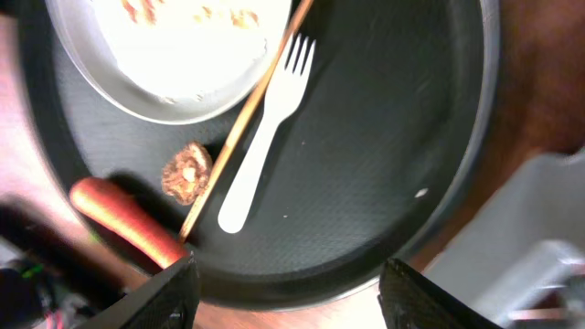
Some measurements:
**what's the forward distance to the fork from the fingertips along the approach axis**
5.4 inches in the pointing direction.

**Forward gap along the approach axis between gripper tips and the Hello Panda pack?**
There isn't a Hello Panda pack in this view.

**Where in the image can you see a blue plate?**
I can't answer that: there isn't a blue plate in the photo.

